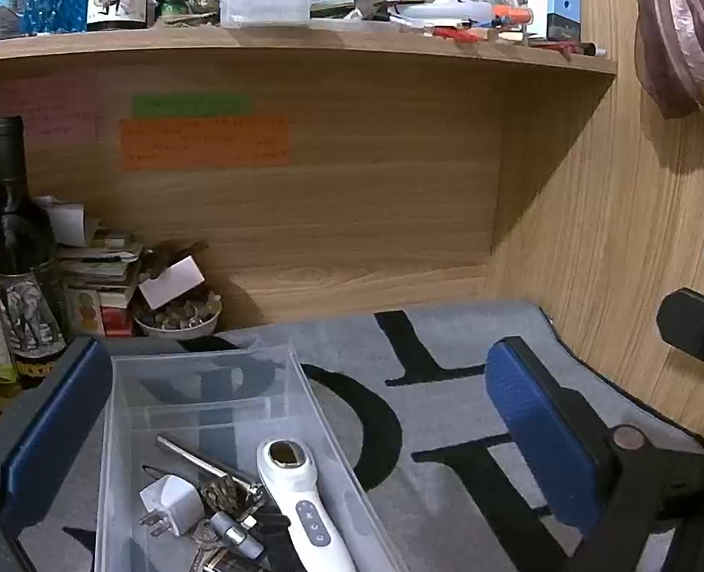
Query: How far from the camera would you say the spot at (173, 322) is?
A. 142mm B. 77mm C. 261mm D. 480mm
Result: D
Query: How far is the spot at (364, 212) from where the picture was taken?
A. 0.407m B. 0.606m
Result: B
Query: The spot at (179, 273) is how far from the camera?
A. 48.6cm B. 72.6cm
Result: A
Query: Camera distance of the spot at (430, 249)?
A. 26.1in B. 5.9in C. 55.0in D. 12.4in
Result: A
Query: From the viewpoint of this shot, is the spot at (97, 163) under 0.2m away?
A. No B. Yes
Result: A
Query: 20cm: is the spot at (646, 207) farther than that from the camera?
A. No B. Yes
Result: B
